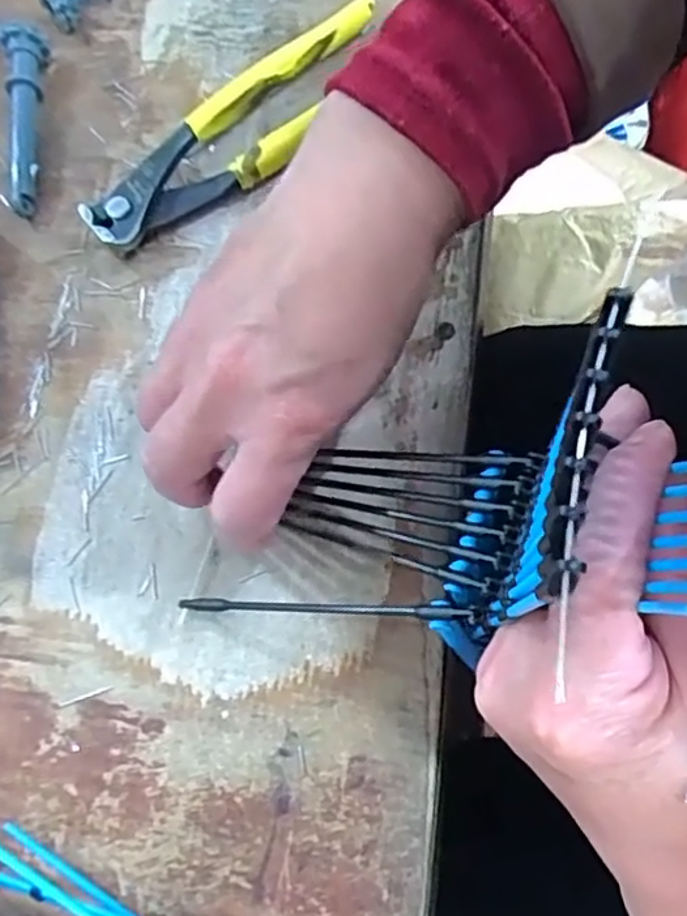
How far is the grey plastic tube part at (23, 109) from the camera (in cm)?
34.9
